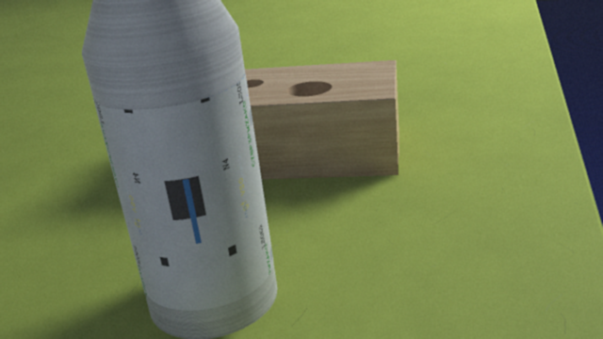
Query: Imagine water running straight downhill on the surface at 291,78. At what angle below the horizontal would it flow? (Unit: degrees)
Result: 0
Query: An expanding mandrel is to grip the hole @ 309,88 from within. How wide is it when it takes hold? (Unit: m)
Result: 0.028
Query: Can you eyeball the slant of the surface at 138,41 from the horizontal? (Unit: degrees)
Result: 65
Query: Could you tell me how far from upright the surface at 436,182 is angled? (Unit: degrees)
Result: 90
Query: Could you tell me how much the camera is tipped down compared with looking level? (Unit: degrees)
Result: 26
